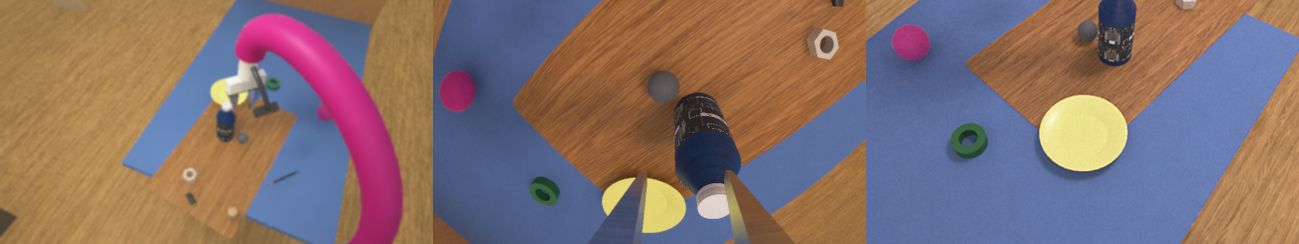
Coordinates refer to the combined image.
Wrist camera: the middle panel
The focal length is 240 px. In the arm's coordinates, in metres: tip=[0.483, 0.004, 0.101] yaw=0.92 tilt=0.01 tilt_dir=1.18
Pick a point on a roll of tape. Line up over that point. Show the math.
Roll of tape: at (542, 194)
Spot straight below the gripper: (678, 85)
Offset right in the image ≈ -0.258 m
Offset up in the image ≈ -0.220 m
Image right, in the arm's axes = (cos(yaw), sin(yaw)) = (cos(0.92), sin(0.92)) = (0.606, 0.796)
Image up, in the arm's axes = (-sin(yaw), cos(yaw)) = (-0.796, 0.606)
Move = offset right × image right + offset up × image up = -0.258 × (0.606, 0.796) + (-0.220) × (-0.796, 0.606) = (0.019, -0.339) m
Target = tip + move = (0.483, 0.004) + (0.019, -0.339) = (0.502, -0.335) m
Length of the move = √(0.019² + (-0.339)²) = 0.340 m
Lined up to begin with (within 0.02 m)? 0.340 ≥ 0.02, so no
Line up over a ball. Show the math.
Ball: at (663, 86)
Spot straight below the gripper: (678, 85)
Offset right in the image ≈ -0.018 m
Offset up in the image ≈ 0.004 m
Image right, in the arm's axes = (cos(yaw), sin(yaw)) = (cos(0.92), sin(0.92)) = (0.606, 0.796)
Image up, in the arm's axes = (-sin(yaw), cos(yaw)) = (-0.796, 0.606)
Move = offset right × image right + offset up × image up = -0.018 × (0.606, 0.796) + 0.004 × (-0.796, 0.606) = (-0.014, -0.012) m
Target = tip + move = (0.483, 0.004) + (-0.014, -0.012) = (0.469, -0.008) m
Length of the move = √((-0.014)² + (-0.012)²) = 0.018 m
Lined up to begin with (within 0.02 m)? 0.018 < 0.02, so yes
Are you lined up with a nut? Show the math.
Nut: at (829, 44)
Spot straight below the gripper: (678, 85)
Offset right in the image ≈ 0.210 m
Offset up in the image ≈ 0.062 m
Image right, in the arm's axes = (cos(yaw), sin(yaw)) = (cos(0.92), sin(0.92)) = (0.606, 0.796)
Image up, in the arm's axes = (-sin(yaw), cos(yaw)) = (-0.796, 0.606)
Move = offset right × image right + offset up × image up = 0.210 × (0.606, 0.796) + 0.062 × (-0.796, 0.606) = (0.078, 0.205) m
Target = tip + move = (0.483, 0.004) + (0.078, 0.205) = (0.561, 0.209) m
Length of the move = √(0.078² + 0.205²) = 0.219 m
Lined up (within 0.02 m)? 0.219 ≥ 0.02, so no
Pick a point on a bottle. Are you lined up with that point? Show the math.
Bottle: at (704, 152)
Spot straight below the gripper: (678, 85)
Offset right in the image ≈ 0.019 m
Offset up in the image ≈ -0.025 m
Image right, in the arm's axes = (cos(yaw), sin(yaw)) = (cos(0.92), sin(0.92)) = (0.606, 0.796)
Image up, in the arm's axes = (-sin(yaw), cos(yaw)) = (-0.796, 0.606)
Move = offset right × image right + offset up × image up = 0.019 × (0.606, 0.796) + (-0.025) × (-0.796, 0.606) = (0.031, 0.000) m
Target = tip + move = (0.483, 0.004) + (0.031, 0.000) = (0.514, 0.004) m
Length of the move = √(0.031² + 0.000²) = 0.031 m
Lined up (within 0.02 m)? 0.031 ≥ 0.02, so no
